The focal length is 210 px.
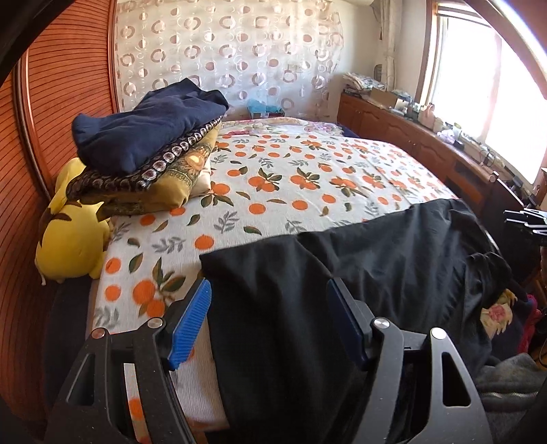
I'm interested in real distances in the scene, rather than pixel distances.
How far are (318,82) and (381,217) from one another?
2073 mm

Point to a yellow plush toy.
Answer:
[72,239]

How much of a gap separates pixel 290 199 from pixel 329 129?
50.52 inches

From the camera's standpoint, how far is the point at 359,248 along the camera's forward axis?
7.81 inches

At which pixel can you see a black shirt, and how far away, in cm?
[376, 273], 17.0 cm

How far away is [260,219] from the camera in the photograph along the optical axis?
232 mm

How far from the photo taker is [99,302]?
13.8 centimetres

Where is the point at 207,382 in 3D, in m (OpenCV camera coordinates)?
(-0.041, 0.105, 0.113)

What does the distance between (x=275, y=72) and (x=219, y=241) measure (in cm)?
203.4

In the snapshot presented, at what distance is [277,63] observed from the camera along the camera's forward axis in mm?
1511

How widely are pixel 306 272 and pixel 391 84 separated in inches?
89.36

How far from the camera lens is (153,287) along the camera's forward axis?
0.528 ft

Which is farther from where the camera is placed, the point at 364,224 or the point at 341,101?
the point at 341,101

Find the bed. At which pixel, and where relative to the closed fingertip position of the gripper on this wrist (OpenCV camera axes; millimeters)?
(291,178), offset (33, -110, 169)

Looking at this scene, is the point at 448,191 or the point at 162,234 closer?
the point at 162,234

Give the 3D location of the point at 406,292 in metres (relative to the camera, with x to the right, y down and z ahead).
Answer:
(0.126, 0.057, 0.157)

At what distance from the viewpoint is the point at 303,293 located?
0.514ft

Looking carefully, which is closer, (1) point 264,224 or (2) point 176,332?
(2) point 176,332

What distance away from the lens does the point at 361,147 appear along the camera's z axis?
434 millimetres

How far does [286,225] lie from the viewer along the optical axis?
228 millimetres
